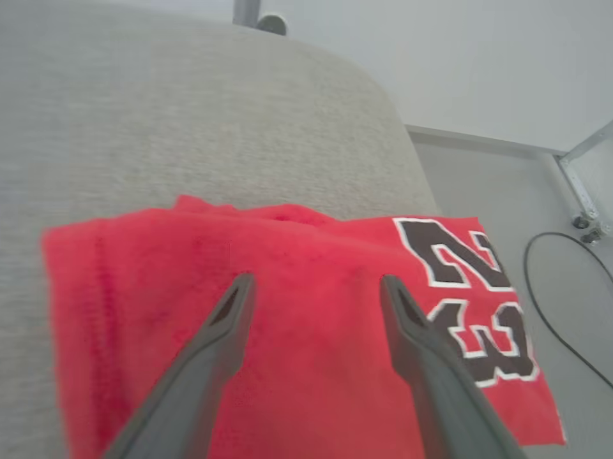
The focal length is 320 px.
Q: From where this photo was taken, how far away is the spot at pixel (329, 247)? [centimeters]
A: The depth is 15.2 cm.
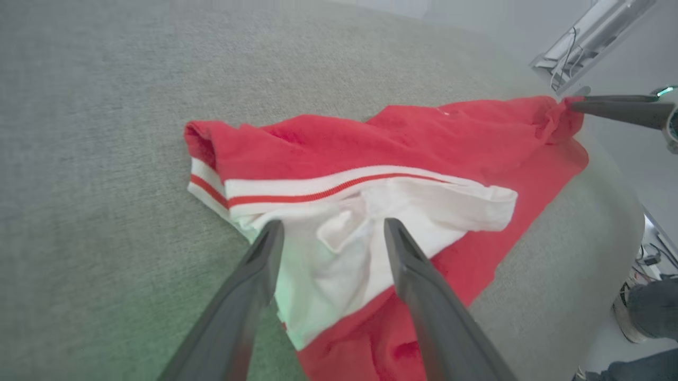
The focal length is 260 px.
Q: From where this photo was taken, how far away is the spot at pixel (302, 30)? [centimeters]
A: The depth is 23.9 cm.
